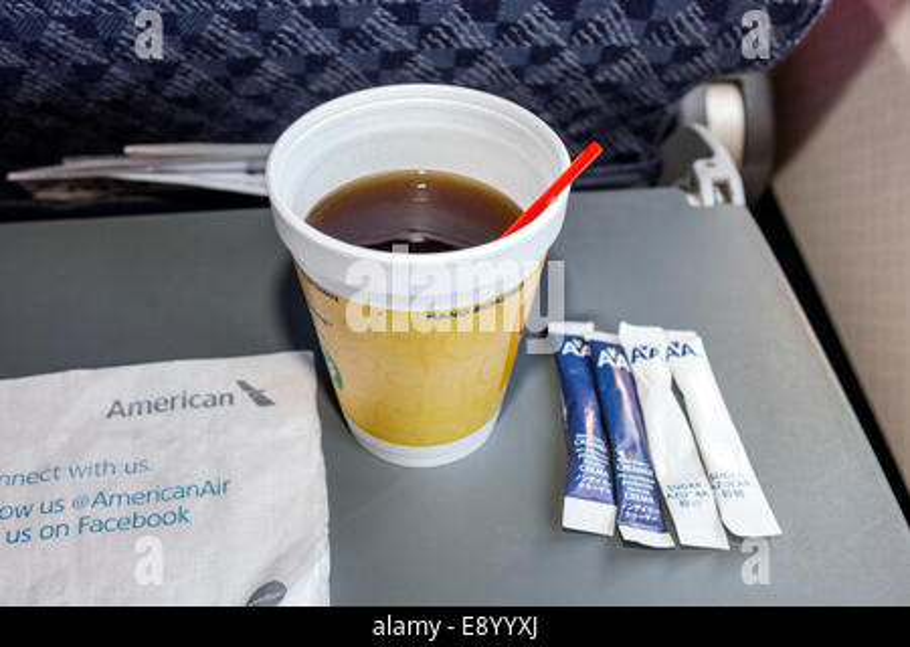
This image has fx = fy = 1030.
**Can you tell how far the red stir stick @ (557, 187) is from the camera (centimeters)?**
about 27.0 cm

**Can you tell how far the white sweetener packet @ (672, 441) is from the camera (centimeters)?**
about 32.5 cm

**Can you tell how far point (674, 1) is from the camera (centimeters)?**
about 37.2 cm

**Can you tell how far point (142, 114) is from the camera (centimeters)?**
about 41.5 cm

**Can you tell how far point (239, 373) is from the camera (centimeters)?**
about 34.0 cm

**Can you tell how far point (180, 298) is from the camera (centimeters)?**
about 36.6 cm

